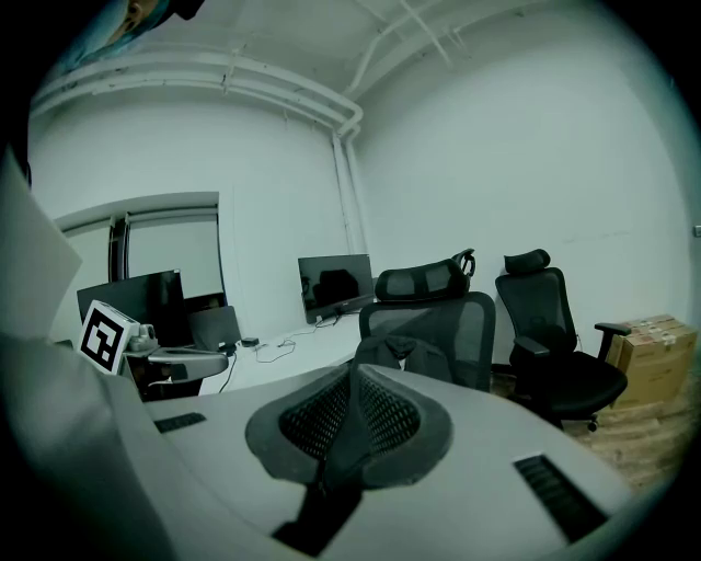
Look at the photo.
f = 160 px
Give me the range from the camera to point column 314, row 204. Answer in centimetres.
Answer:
152.5 cm
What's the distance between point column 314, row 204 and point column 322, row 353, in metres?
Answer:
1.387 m
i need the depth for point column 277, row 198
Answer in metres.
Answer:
1.276 m
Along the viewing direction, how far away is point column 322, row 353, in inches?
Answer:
27.5 in
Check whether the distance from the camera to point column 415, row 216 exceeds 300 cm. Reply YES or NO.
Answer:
NO
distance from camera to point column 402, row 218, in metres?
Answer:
1.659 m
